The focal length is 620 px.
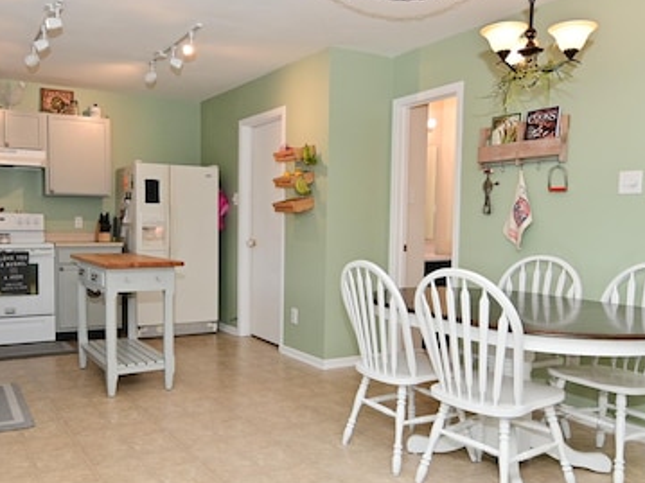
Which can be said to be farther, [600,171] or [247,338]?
[247,338]

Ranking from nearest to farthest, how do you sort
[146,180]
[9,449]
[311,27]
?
[9,449]
[311,27]
[146,180]

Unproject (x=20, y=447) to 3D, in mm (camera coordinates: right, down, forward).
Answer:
(-1480, 1011, 2863)

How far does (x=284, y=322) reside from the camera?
5193mm

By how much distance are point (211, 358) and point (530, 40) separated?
3.25 meters

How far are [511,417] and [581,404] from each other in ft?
4.74

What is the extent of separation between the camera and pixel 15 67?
16.7 ft

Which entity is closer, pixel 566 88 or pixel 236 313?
pixel 566 88

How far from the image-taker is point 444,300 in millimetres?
2947

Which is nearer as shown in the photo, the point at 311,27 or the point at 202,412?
the point at 202,412

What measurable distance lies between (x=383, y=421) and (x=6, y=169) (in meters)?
4.31

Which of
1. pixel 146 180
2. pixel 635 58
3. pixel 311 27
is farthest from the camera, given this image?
pixel 146 180

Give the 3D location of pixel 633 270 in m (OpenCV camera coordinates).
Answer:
(1.48, 0.14, 3.10)

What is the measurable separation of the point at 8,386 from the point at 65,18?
242 cm

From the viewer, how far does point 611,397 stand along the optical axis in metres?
3.42

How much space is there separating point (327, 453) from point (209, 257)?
10.8ft

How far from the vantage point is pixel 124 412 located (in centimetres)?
347

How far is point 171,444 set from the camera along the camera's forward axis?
300 centimetres

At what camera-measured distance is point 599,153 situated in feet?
11.4

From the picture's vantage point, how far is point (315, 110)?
480 cm

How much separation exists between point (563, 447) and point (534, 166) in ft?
5.95

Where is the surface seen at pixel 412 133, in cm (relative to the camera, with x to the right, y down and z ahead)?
(69, -84, 496)

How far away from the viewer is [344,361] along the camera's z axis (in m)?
4.77
